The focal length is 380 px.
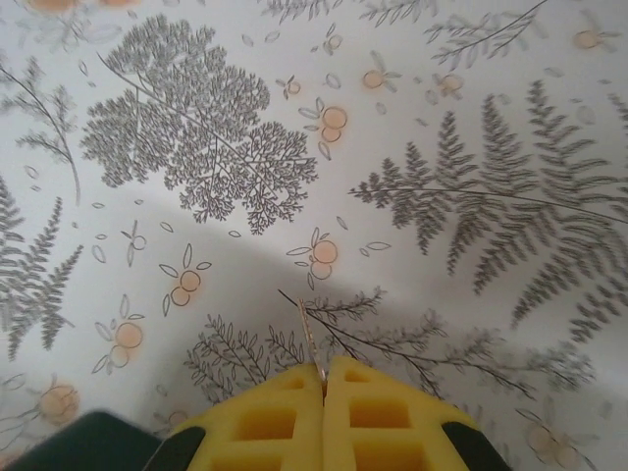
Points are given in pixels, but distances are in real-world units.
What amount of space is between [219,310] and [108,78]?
13.2 cm

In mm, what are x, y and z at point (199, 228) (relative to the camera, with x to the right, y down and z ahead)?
(-52, -3, 172)

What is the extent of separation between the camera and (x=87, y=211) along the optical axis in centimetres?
18.2

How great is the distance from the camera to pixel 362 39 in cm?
17.5

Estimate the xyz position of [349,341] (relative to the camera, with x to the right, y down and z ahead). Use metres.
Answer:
(0.014, 0.043, 0.154)

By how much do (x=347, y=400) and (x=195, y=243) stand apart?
12.0cm

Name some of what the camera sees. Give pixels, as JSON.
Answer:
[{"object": "thin metal key", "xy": [311, 339]}]

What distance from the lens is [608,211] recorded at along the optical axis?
0.480 feet

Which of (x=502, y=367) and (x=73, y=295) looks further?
(x=73, y=295)

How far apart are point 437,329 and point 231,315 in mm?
85

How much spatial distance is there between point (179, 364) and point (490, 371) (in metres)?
0.126

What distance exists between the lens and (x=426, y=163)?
16.1cm

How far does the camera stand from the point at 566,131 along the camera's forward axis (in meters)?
0.153

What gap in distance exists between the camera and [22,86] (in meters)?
0.201

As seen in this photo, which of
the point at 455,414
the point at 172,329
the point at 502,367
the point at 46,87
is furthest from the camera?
the point at 46,87

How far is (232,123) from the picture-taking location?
0.585 feet

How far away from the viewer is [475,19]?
0.550 ft

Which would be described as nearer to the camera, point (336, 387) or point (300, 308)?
point (336, 387)
